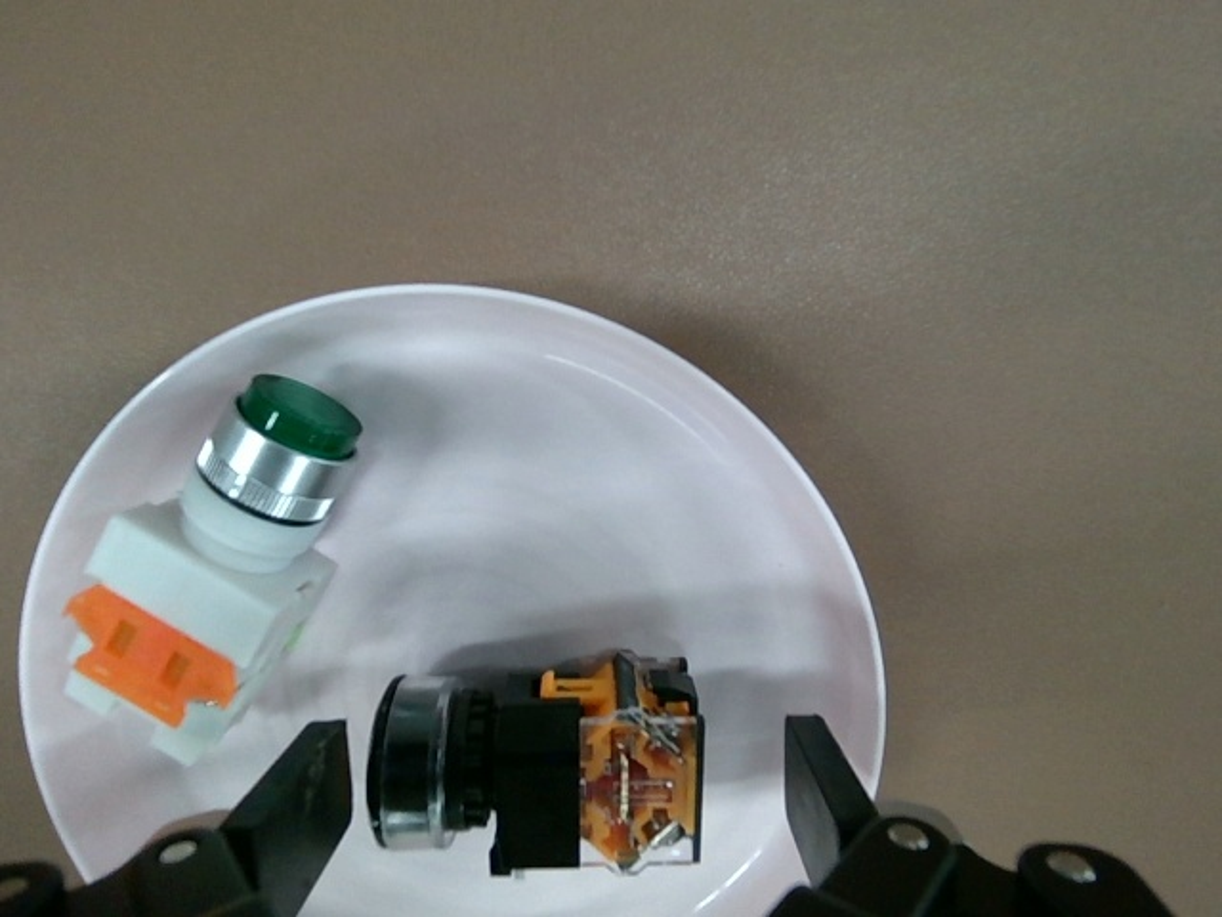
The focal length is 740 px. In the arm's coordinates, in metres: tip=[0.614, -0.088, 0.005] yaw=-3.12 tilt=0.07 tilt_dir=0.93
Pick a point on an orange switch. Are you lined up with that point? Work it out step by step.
Orange switch: pixel (535, 763)
Spot straight below the gripper: (566, 730)
Gap right in the image ≈ -0.004 m
Gap up in the image ≈ 0.002 m
Image right, in the arm's axes = (cos(yaw), sin(yaw)) = (cos(-3.12), sin(-3.12)) = (-1.000, -0.022)
Image up, in the arm's axes = (-sin(yaw), cos(yaw)) = (0.022, -1.000)
Move = gap right × image right + gap up × image up = -0.004 × (-1.000, -0.022) + 0.002 × (0.022, -1.000) = (0.004, -0.002) m
New position = tip + move = (0.614, -0.088) + (0.004, -0.002) = (0.618, -0.090) m
Length of the move = √(0.004² + (-0.002)²) = 0.004 m
Lined up (within 0.02 m)? 0.004 < 0.02, so yes
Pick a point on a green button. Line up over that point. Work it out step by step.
Green button: pixel (230, 556)
Spot straight below the gripper: (566, 730)
Gap right in the image ≈ -0.063 m
Gap up in the image ≈ 0.044 m
Image right, in the arm's axes = (cos(yaw), sin(yaw)) = (cos(-3.12), sin(-3.12)) = (-1.000, -0.022)
Image up, in the arm's axes = (-sin(yaw), cos(yaw)) = (0.022, -1.000)
Move = gap right × image right + gap up × image up = -0.063 × (-1.000, -0.022) + 0.044 × (0.022, -1.000) = (0.064, -0.043) m
New position = tip + move = (0.614, -0.088) + (0.064, -0.043) = (0.678, -0.131) m
Length of the move = √(0.064² + (-0.043)²) = 0.077 m
Lined up before moving (within 0.02 m)? 0.077 ≥ 0.02, so no
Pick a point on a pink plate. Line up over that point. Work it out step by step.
Pink plate: pixel (764, 459)
Spot straight below the gripper: (566, 730)
Gap right in the image ≈ 0.043 m
Gap up in the image ≈ 0.060 m
Image right, in the arm's axes = (cos(yaw), sin(yaw)) = (cos(-3.12), sin(-3.12)) = (-1.000, -0.022)
Image up, in the arm's axes = (-sin(yaw), cos(yaw)) = (0.022, -1.000)
Move = gap right × image right + gap up × image up = 0.043 × (-1.000, -0.022) + 0.060 × (0.022, -1.000) = (-0.042, -0.061) m
New position = tip + move = (0.614, -0.088) + (-0.042, -0.061) = (0.572, -0.149) m
Length of the move = √((-0.042)² + (-0.061)²) = 0.074 m
Lined up before moving (within 0.02 m)? 0.074 ≥ 0.02, so no
